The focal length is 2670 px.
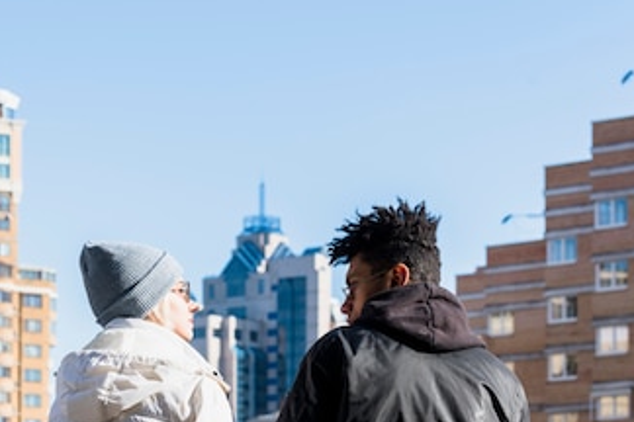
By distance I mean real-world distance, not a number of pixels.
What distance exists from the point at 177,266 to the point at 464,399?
2.88 feet

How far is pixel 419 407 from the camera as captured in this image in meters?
7.32

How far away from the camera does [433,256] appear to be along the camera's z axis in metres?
7.78

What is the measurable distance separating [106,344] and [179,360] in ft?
0.75

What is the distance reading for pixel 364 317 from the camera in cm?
758

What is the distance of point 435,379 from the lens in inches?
291

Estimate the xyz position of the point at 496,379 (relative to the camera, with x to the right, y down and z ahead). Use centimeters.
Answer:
(50, 48, 750)

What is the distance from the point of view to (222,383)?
704cm

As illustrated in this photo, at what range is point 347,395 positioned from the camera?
7.31 m

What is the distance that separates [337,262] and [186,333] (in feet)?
2.87

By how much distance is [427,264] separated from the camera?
7764 mm

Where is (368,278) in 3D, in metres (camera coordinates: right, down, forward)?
(0.15, 0.20, 7.78)

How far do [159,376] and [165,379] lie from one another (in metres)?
0.03

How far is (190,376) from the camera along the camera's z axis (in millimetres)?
6946

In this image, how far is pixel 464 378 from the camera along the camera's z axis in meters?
7.45

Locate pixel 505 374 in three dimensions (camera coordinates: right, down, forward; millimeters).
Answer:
(538, 465, 7599)

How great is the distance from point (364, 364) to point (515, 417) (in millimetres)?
499

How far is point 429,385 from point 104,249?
3.19 feet
